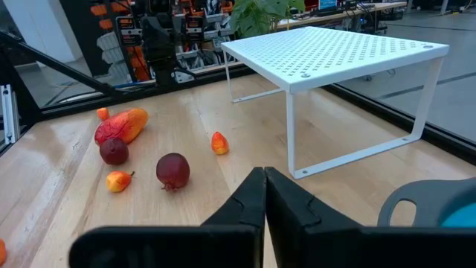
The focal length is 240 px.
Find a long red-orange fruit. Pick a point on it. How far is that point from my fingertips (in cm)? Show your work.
Where the fingertips would meet: pixel (262, 176), depth ~ 10.9 cm
Long red-orange fruit: pixel (123, 126), depth ~ 43.8 cm
Ahead = object depth - fingertip depth = 43.8 - 10.9 = 32.9 cm
Right of the fingertips ~ -22.2 cm
Down from the fingertips ~ -3.6 cm
Distance = sqrt(ahead**2 + right**2 + down**2) = sqrt(32.9**2 + (-22.2)**2 + (-3.6)**2) = 39.9 cm
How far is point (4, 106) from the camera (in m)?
0.558
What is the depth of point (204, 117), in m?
0.491
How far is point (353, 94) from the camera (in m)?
0.472
